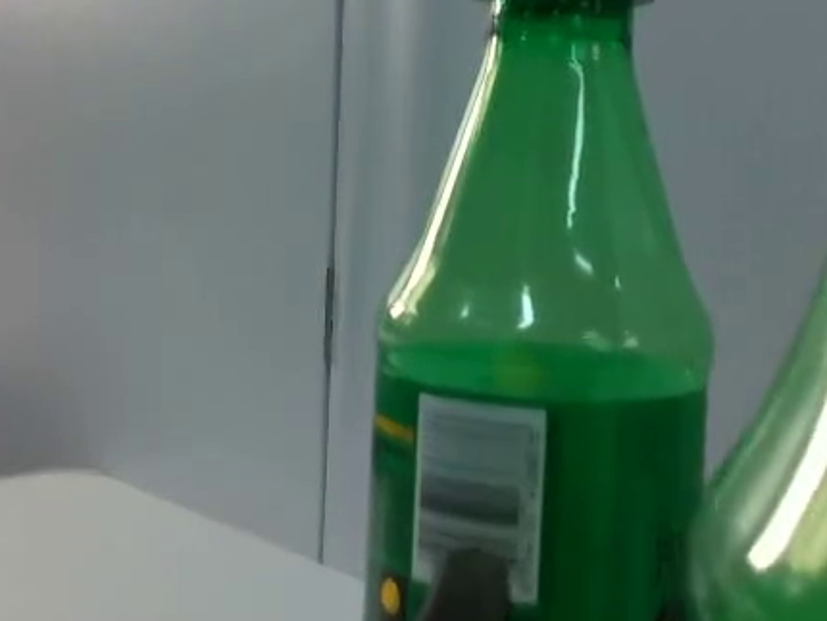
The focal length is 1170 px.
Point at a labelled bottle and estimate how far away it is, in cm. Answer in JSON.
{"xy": [535, 393], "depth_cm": 19.5}
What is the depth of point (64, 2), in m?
0.66
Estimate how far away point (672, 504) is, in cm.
20.3
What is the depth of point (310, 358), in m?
0.54
